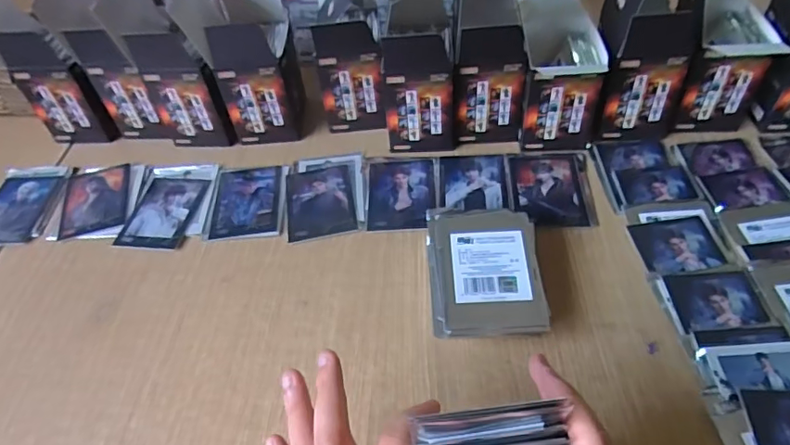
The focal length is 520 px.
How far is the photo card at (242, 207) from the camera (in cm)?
55.1
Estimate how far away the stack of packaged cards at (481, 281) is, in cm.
44.6
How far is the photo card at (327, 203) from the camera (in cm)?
54.2
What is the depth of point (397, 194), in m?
0.54
